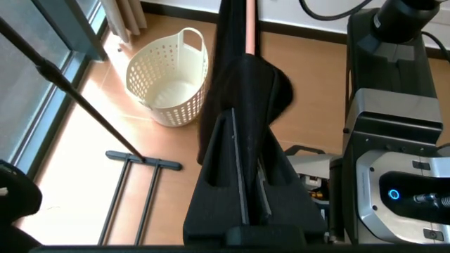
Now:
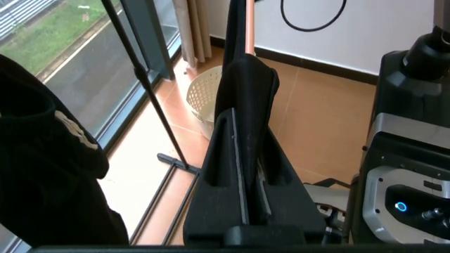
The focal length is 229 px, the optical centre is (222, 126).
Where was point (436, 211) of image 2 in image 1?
[432, 196]
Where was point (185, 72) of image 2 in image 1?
[119, 49]
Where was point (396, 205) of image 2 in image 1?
[389, 194]
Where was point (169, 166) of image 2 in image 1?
[122, 163]
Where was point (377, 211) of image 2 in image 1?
[374, 208]
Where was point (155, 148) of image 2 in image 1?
[101, 145]
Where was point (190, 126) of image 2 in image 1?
[139, 113]
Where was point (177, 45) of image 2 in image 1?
[101, 17]
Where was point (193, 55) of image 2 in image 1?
[124, 27]
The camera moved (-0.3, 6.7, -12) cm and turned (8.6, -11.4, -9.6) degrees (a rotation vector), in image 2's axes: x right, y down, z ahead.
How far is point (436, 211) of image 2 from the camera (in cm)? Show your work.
In image 1: (432, 196)
Lens distortion: small
With the camera's turn undone = (432, 196) rotated by (-8.6, 11.4, 9.6) degrees = (537, 312)
Shift in x = 537 - 436 = 101 px
Pixels from centre = 537 - 222 = 315 px
Depth = (focal length · move right - pixels from centre · move ahead) / shift = (229 · (-0.3) - 315 · (-12)) / 101 = (-68.7 - (-3780)) / 101 = 3711.3 / 101 = 36.7 cm
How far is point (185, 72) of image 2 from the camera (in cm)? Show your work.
In image 1: (119, 49)
Lens distortion: small
With the camera's turn undone = (119, 49) rotated by (-8.6, 11.4, 9.6) degrees = (183, 78)
Shift in y = 78 - 72 = 6 px, too small to triangulate
Estimated depth ≈ 173.9 cm
